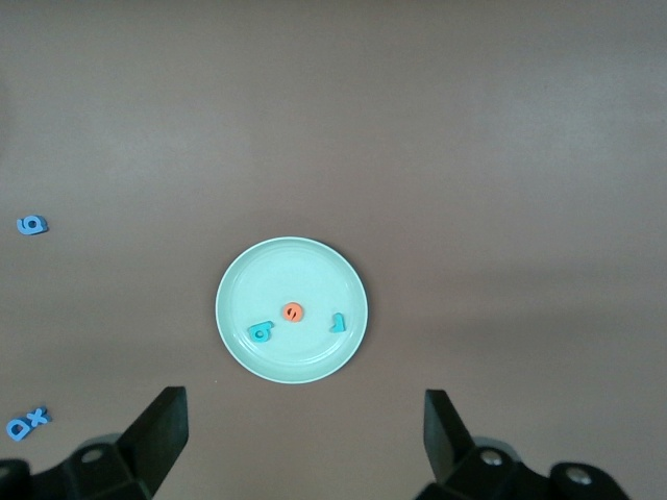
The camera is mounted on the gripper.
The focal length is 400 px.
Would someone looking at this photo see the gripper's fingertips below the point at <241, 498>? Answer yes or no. no
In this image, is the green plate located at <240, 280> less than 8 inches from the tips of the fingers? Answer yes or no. no
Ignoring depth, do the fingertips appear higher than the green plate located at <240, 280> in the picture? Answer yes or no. no
